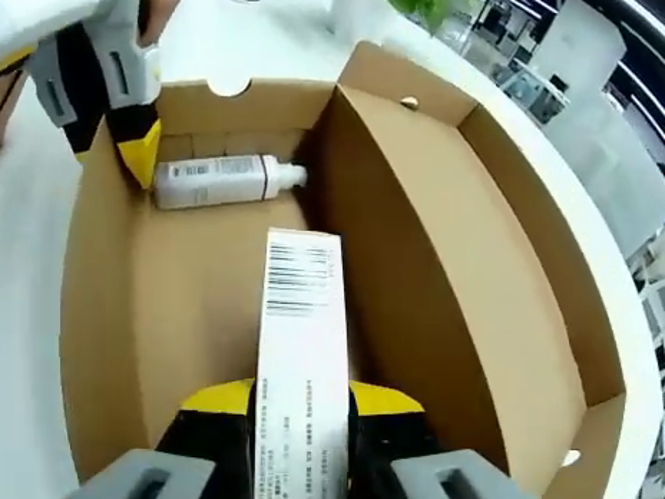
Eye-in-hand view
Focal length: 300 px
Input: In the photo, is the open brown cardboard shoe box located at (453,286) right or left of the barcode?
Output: right
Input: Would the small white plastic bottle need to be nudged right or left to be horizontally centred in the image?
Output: right
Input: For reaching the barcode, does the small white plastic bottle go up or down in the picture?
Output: down
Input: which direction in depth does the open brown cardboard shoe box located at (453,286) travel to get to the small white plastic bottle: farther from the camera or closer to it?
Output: farther
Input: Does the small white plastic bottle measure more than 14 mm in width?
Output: Yes.
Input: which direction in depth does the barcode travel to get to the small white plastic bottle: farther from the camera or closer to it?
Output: farther
